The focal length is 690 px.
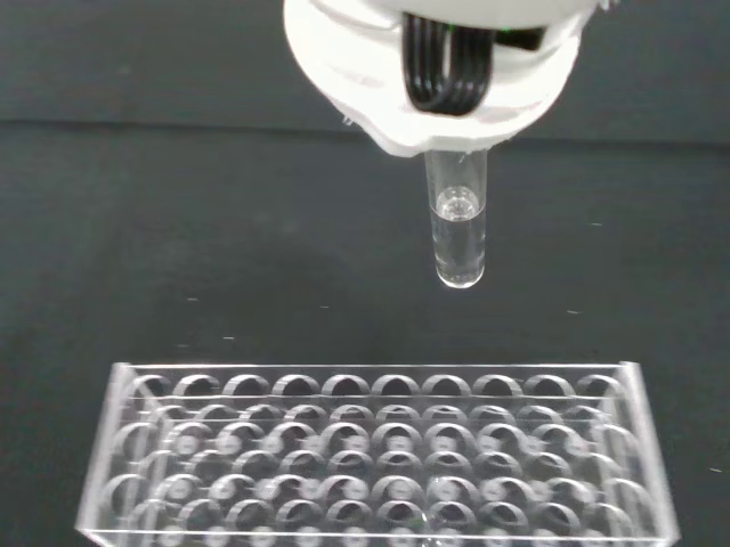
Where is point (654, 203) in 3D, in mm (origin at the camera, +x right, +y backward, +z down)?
(194, -476, -48)

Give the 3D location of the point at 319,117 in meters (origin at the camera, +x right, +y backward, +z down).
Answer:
(-0.037, -0.537, -0.121)

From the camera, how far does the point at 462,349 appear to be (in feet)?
1.37

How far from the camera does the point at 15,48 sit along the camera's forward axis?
0.60 meters

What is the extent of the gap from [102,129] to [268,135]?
0.13 meters

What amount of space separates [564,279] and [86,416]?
0.30 m

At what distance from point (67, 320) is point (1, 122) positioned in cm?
20.6

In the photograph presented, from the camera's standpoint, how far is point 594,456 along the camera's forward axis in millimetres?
368

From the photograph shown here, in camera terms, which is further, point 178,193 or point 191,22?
point 191,22

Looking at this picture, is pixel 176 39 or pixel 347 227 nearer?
pixel 347 227

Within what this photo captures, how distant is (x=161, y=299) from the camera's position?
44.7cm

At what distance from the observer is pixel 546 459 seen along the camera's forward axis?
370 millimetres

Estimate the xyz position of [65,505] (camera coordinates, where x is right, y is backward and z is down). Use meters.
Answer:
(-0.161, -0.374, 0.123)

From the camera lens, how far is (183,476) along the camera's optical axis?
1.218ft

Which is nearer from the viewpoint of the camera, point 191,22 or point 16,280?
point 16,280

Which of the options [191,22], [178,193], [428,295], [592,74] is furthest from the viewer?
[191,22]

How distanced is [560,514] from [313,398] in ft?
0.47

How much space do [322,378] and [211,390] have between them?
6.2cm

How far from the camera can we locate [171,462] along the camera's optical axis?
37.5 centimetres

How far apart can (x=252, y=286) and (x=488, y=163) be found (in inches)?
7.55

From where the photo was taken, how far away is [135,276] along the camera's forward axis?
0.46m

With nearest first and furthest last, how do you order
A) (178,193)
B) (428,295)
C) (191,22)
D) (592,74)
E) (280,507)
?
1. (280,507)
2. (428,295)
3. (178,193)
4. (592,74)
5. (191,22)

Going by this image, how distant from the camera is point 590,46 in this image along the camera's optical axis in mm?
573
